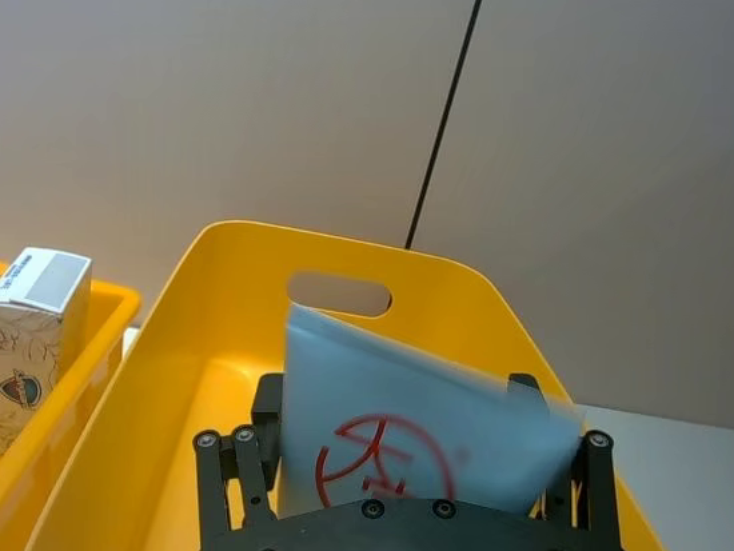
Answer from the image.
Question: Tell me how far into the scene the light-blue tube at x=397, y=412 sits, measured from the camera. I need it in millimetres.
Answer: 135 mm

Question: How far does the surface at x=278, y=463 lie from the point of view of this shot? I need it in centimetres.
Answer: 14.7 cm

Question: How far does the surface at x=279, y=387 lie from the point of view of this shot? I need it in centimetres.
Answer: 15.8 cm

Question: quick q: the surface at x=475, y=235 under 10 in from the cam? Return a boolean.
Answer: false

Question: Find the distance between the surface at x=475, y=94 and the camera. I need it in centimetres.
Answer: 35.5 cm

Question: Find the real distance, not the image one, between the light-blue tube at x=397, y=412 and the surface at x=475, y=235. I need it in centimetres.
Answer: 28.3 cm

